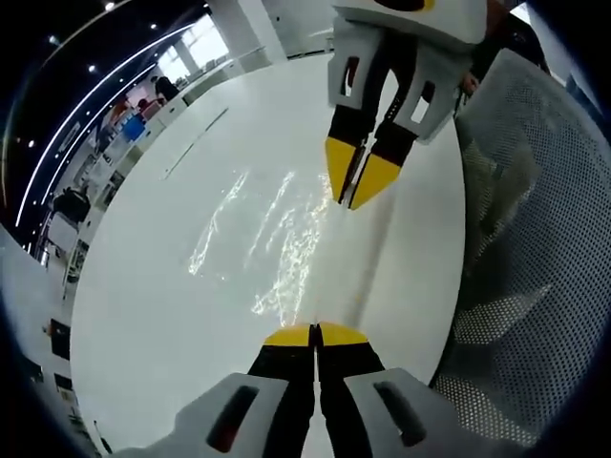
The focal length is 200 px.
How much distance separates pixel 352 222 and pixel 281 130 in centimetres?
23.6

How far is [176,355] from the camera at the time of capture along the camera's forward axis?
17.3 cm

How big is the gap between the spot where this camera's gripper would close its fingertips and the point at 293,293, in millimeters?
57

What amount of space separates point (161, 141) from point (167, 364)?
0.887m

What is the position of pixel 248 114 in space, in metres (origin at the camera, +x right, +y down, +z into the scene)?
(-0.151, -0.279, 0.422)

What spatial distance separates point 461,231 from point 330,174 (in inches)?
5.51

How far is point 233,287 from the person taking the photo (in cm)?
20.0

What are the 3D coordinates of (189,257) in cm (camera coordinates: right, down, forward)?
(-16.7, 3.9, 24.2)

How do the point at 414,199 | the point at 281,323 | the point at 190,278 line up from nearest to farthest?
the point at 281,323 → the point at 414,199 → the point at 190,278

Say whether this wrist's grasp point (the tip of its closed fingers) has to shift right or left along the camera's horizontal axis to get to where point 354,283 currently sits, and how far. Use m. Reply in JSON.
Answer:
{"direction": "right", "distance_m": 0.041}

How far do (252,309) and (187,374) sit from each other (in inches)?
5.13

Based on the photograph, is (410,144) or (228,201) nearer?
(410,144)

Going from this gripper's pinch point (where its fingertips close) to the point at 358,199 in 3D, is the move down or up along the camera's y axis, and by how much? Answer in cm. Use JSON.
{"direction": "up", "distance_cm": 7.2}

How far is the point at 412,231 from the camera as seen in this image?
0.573ft

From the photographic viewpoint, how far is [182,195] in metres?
0.328

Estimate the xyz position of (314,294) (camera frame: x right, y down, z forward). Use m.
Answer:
(0.004, 0.058, 0.174)

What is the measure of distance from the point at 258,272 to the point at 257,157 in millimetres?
192

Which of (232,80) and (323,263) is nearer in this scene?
(323,263)

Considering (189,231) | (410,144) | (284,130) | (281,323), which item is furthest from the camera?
(284,130)

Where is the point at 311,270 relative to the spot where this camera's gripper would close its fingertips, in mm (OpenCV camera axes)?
(4, -12, 62)

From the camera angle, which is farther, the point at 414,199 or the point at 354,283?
the point at 414,199

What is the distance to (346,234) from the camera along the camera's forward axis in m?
0.194

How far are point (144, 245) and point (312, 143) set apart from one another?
36.9 centimetres

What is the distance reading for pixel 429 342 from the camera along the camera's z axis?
0.124m

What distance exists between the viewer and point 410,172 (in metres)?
0.207

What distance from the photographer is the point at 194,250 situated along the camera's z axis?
245mm

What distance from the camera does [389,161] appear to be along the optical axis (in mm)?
120
